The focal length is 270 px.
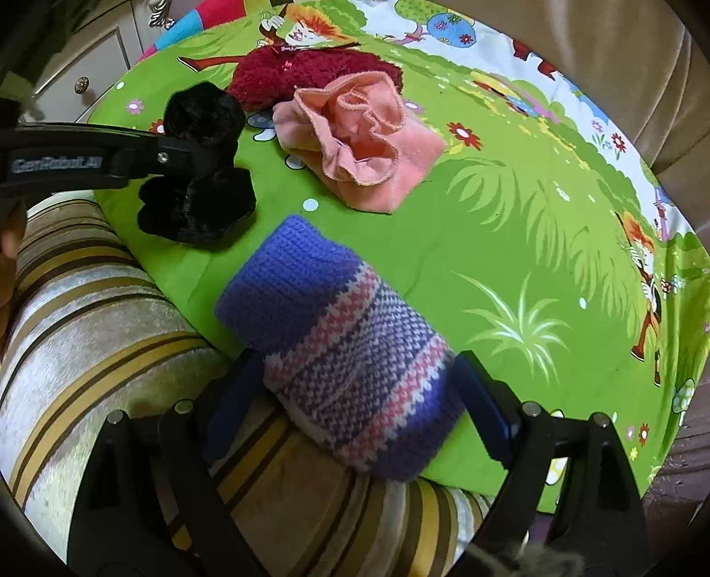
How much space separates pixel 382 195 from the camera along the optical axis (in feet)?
0.530

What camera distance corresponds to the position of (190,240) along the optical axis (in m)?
0.129

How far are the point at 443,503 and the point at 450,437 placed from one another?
39 millimetres

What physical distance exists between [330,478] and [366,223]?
142 millimetres

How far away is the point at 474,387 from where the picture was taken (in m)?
0.089

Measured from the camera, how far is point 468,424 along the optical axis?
13.0 cm

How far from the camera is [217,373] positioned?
0.380 ft

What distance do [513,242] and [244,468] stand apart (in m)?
0.214

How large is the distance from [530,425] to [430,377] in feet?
0.173

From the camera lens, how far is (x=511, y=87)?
0.326m

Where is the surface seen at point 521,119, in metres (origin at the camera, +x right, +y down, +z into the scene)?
(0.219, -0.211, 0.275)

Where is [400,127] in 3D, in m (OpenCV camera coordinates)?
(0.023, -0.080, 0.131)

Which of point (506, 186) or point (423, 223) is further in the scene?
point (506, 186)

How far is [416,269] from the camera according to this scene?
0.528 ft

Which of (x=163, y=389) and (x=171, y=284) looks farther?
(x=171, y=284)

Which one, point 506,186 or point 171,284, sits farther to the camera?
point 506,186

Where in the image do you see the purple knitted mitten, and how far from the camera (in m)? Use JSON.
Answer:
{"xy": [337, 355], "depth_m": 0.108}

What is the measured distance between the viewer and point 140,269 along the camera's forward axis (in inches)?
5.41
